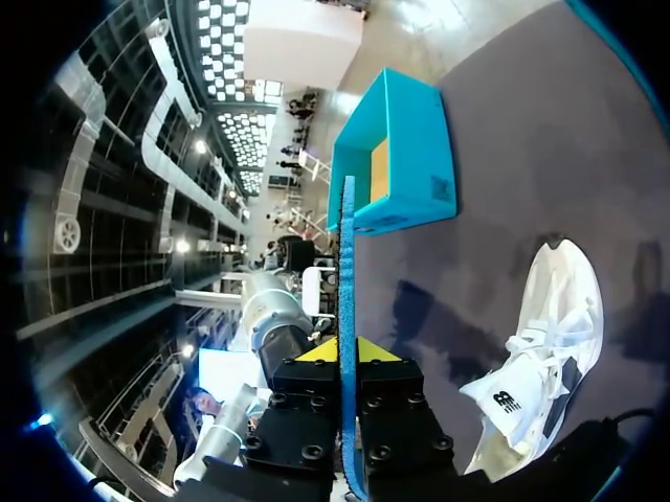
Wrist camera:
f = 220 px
* **depth to the teal shoebox at (403, 157):** 31 cm
* **measured depth of point (516, 189):** 23 cm
* **less depth (the insole at (345, 241) vs point (287, 196)):** The insole at (345, 241)
